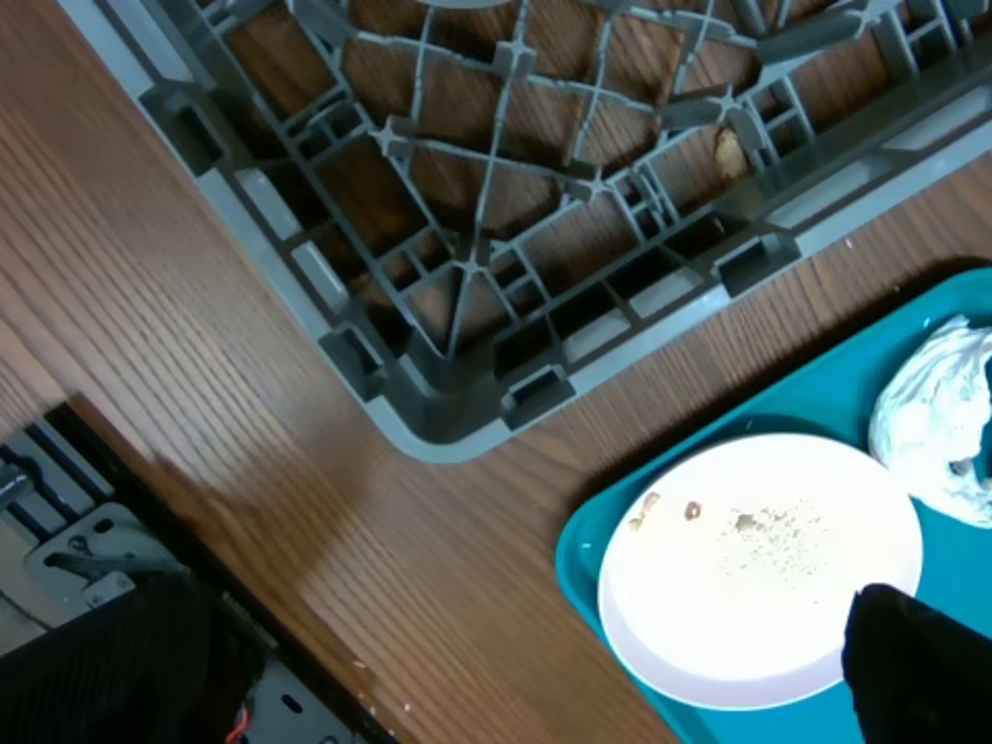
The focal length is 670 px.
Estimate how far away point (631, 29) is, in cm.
30.0
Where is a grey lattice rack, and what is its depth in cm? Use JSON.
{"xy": [451, 391], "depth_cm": 29.9}
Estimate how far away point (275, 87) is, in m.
0.297
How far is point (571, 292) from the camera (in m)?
0.329
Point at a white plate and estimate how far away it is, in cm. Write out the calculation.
Position in the image: (726, 637)
Edges: (655, 686), (857, 451)
Size in pixels = √((857 - 655)² + (686 - 451)²) = 310 px
Real size ≈ 18.4 cm
Distance = focal length × real size / size in pixels = 670 × 18.4 / 310 = 39.8 cm
